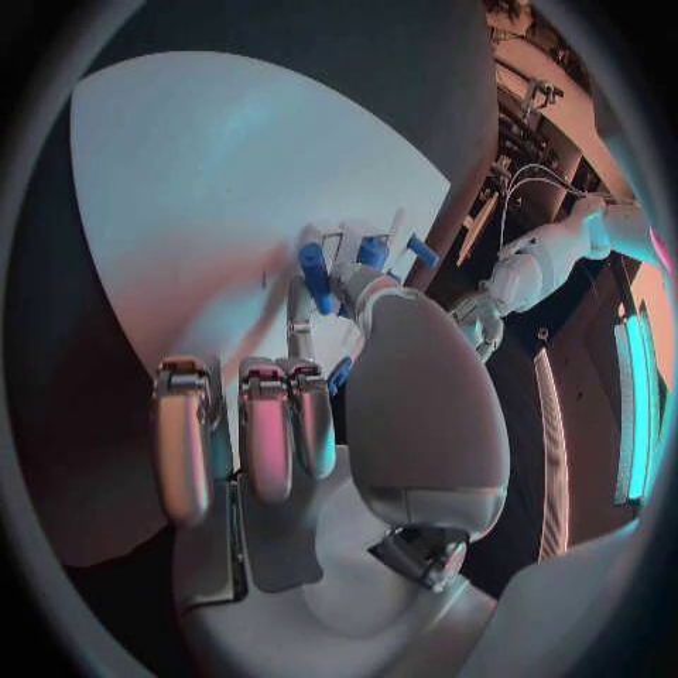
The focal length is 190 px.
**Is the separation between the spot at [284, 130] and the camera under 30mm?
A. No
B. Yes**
A

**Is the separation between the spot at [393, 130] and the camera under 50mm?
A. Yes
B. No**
B

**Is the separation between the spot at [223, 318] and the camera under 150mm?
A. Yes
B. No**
A

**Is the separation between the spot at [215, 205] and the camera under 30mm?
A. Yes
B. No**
B

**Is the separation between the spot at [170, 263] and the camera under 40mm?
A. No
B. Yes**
A

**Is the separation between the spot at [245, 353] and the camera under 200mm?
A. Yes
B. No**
A

